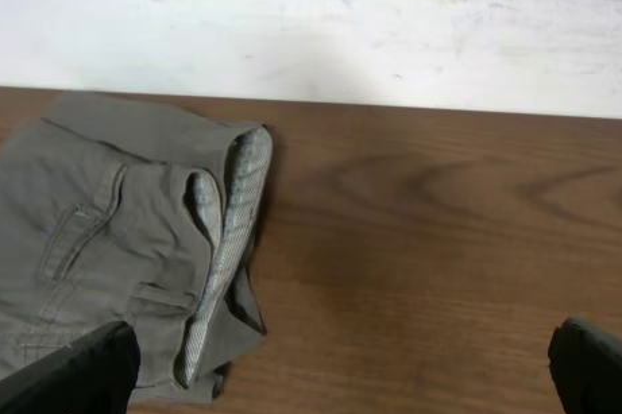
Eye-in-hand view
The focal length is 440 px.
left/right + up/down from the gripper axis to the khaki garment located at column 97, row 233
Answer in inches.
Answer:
In gripper coordinates, pointing the fingers straight at the khaki garment located at column 97, row 233 calls for a shift of 8.1 inches left and 4.8 inches down.
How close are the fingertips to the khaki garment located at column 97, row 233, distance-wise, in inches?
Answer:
Around 13.3 inches to the khaki garment located at column 97, row 233.
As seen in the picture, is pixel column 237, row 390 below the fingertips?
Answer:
Yes.
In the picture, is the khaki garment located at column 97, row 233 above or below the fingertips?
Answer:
In the picture, the khaki garment located at column 97, row 233 is above the fingertips.
